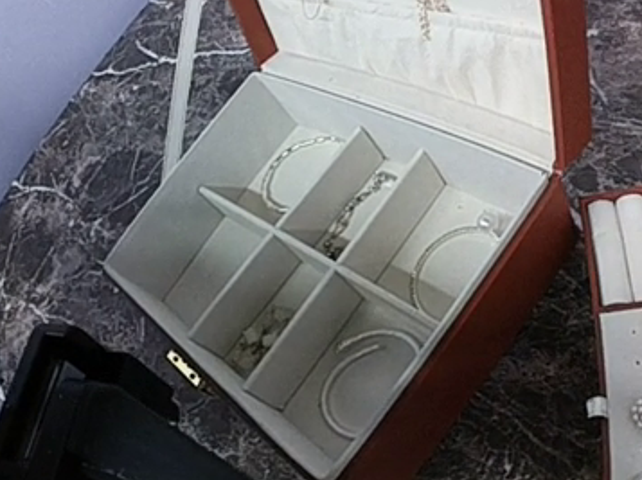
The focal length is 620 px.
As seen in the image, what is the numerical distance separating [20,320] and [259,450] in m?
0.310

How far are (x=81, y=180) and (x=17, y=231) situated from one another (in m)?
0.104

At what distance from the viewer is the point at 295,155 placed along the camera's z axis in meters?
0.427

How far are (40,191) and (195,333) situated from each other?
1.217 feet

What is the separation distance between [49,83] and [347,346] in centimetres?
58.2

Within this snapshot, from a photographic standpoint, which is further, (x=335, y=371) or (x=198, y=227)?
(x=198, y=227)

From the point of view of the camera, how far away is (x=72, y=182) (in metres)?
0.585

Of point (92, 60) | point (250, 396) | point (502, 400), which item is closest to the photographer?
point (502, 400)

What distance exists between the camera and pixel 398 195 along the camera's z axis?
0.329 meters

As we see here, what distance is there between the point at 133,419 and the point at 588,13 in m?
0.379

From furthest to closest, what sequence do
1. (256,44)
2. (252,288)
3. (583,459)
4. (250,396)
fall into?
(256,44) > (252,288) > (250,396) > (583,459)

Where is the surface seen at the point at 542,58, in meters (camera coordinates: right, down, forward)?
(0.093, -0.078, 0.243)

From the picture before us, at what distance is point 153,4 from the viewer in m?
0.709

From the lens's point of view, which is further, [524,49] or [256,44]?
[256,44]

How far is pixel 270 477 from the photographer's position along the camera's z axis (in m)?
0.319

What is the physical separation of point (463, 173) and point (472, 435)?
0.447 feet

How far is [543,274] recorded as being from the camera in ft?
0.934

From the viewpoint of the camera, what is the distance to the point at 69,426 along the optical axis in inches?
5.09

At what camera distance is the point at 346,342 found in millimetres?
335

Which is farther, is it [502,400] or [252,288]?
[252,288]

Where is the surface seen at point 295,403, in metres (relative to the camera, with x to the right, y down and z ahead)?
(-0.014, 0.089, 0.329)

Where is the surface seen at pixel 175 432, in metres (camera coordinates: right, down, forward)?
(-0.032, 0.042, 0.129)

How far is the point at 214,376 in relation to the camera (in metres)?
0.302
